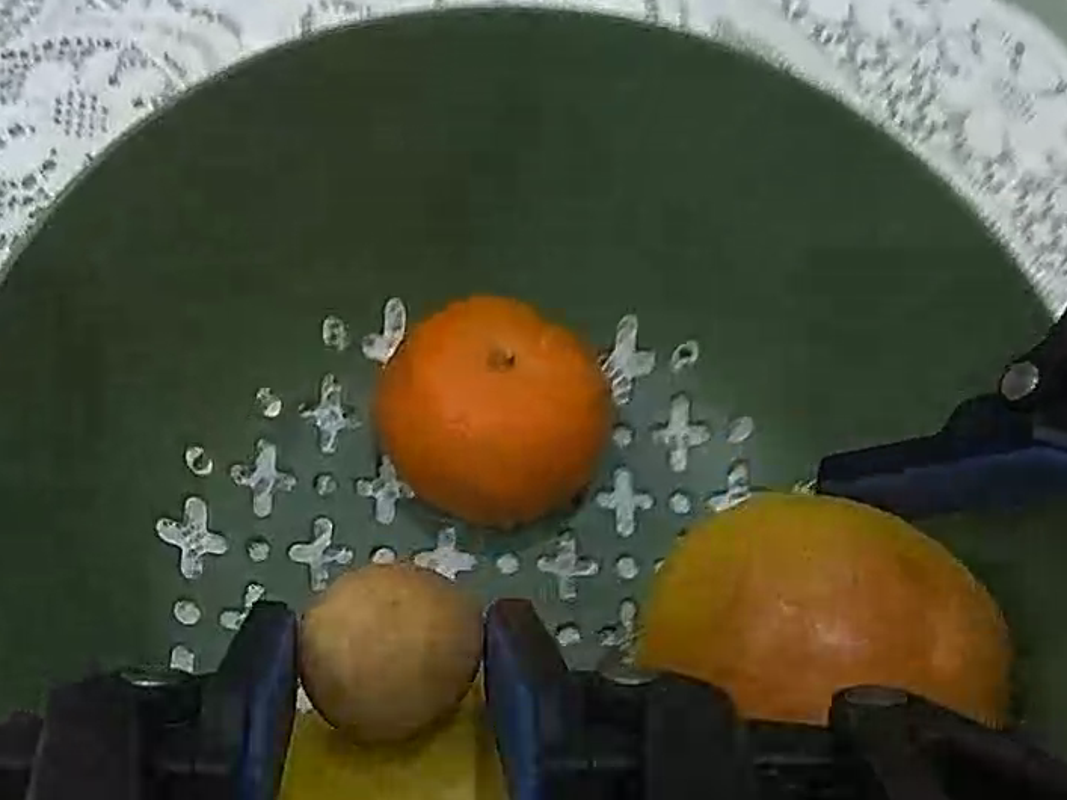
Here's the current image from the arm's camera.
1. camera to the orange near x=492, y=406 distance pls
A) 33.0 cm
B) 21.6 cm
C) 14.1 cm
B
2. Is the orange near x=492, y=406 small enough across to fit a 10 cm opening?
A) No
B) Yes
B
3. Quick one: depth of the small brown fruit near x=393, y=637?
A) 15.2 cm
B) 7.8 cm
A
